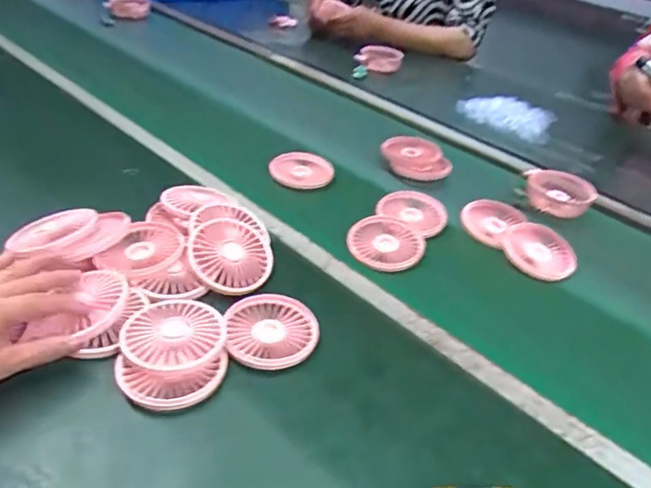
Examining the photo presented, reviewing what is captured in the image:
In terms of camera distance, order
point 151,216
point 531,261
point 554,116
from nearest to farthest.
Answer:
point 151,216 < point 531,261 < point 554,116

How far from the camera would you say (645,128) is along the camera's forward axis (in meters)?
1.110

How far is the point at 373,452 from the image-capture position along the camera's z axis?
427 mm

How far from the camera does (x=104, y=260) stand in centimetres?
52.4

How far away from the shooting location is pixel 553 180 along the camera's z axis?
0.806 metres

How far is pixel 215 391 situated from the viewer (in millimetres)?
455

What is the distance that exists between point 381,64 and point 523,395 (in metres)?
0.891

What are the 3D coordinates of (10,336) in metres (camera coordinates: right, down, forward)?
(-0.240, 0.070, 0.413)

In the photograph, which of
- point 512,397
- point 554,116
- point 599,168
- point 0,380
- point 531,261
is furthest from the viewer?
point 554,116

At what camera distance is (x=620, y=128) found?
1.106m

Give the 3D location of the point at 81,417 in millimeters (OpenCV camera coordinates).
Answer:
(-188, 134, 419)

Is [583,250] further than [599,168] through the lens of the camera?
No

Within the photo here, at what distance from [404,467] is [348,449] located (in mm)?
44

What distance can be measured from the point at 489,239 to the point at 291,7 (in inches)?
39.06

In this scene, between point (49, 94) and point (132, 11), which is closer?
point (49, 94)

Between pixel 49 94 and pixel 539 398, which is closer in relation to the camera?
pixel 539 398

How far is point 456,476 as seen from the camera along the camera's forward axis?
1.361ft

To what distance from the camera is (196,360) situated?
447 millimetres

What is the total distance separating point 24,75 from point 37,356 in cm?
56.7

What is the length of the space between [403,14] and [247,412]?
1480mm

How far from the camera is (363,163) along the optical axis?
107.9cm

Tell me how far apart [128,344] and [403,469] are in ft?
0.807

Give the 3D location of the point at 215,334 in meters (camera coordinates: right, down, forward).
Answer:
(-0.096, 0.079, 0.471)
